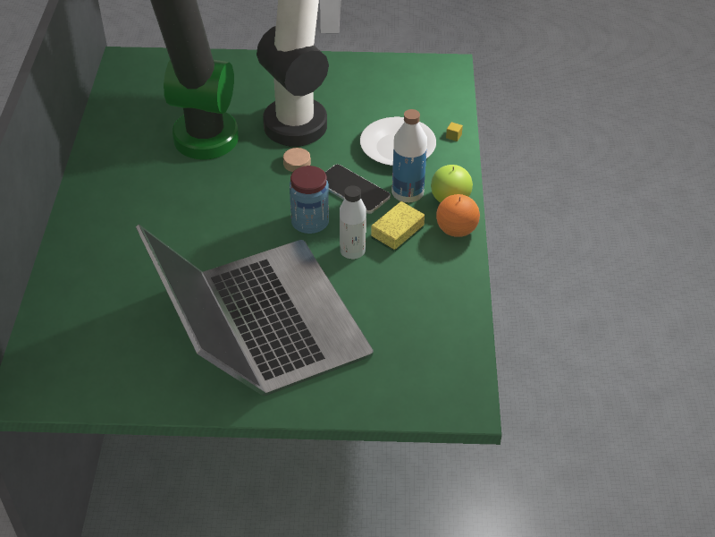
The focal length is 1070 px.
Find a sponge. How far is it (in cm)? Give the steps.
Position in the image: (398, 226)
Edges: (379, 242), (416, 210)
Apparent span = sqrt((416 - 379)^2 + (242 - 210)^2) = 49 px
Physical span: about 9.7 cm
Distance from the camera = focal length * physical span / apparent span = 1070 * 9.7 / 49 = 211.8 cm
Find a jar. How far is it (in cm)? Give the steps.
Position in the image: (309, 200)
Edges: (309, 166), (309, 233)
Apparent span = 233 - 166 = 67 px
Physical span: about 13.0 cm
Distance from the camera = focal length * physical span / apparent span = 1070 * 13.0 / 67 = 207.6 cm
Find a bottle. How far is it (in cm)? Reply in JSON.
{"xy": [352, 224], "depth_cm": 195.5}
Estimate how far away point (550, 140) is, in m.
3.341
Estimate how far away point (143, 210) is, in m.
2.109
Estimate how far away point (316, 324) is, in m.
1.892
